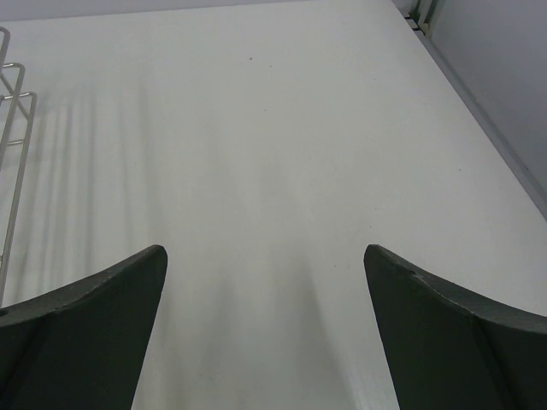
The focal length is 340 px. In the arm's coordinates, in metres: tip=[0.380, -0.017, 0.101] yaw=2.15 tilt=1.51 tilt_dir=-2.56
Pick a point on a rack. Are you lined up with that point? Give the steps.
Rack: pixel (14, 97)
Spot straight below the gripper: (267, 317)
Offset right in the picture ~ -0.248 m
Offset up in the picture ~ 0.208 m
Picture right, in the arm's axes = (cos(yaw), sin(yaw)) = (cos(2.15), sin(2.15)) = (-0.547, 0.837)
Picture up, in the arm's axes = (-sin(yaw), cos(yaw)) = (-0.837, -0.547)
Move = offset right * picture right + offset up * picture up = -0.248 * (-0.547, 0.837) + 0.208 * (-0.837, -0.547) = (-0.038, -0.321) m
New position = tip + move = (0.380, -0.017) + (-0.038, -0.321) = (0.342, -0.338) m
Distance to move = sqrt((-0.038)**2 + (-0.321)**2) = 0.323 m
Lined up (within 0.02 m)? 0.323 >= 0.02, so no
